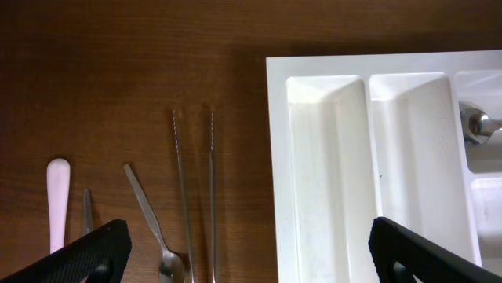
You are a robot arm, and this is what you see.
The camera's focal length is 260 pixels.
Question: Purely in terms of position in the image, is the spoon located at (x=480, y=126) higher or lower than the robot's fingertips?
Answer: higher

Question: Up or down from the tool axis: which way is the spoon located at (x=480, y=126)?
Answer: down

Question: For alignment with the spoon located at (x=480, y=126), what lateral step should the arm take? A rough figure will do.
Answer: right: 9in

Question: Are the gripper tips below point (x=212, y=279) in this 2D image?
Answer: no

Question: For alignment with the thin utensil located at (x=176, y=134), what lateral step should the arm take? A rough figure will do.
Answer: left: 3in

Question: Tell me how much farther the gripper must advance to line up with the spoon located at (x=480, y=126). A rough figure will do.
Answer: about 7in

